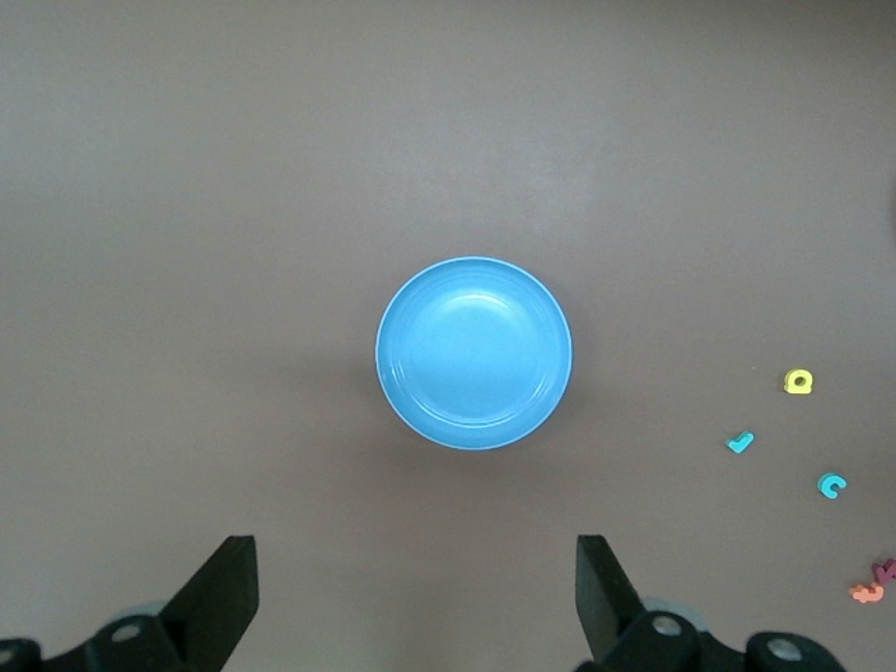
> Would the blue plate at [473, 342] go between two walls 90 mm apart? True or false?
False
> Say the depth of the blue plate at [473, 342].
Its depth is about 56.3 cm.
